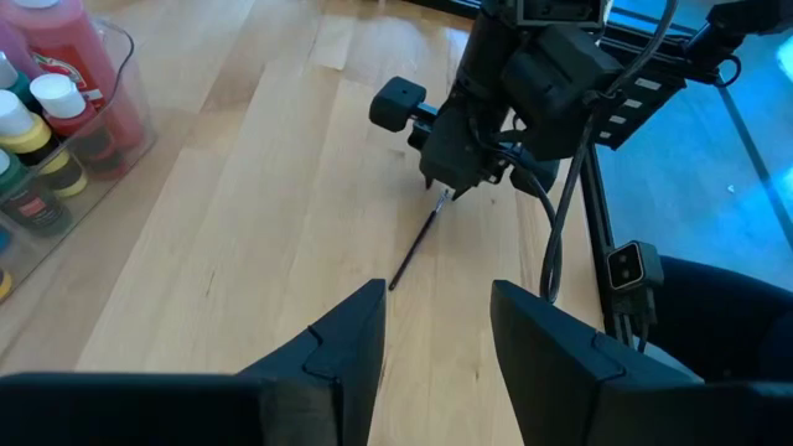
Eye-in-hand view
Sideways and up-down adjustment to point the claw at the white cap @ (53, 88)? Centering the claw on the white cap @ (53, 88) means moving it 10.8 in to the left and 2.0 in up.
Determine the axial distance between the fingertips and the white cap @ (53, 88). To be level with the white cap @ (53, 88), the gripper must still advance 8.8 in.
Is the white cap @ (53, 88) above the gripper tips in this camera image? Yes.
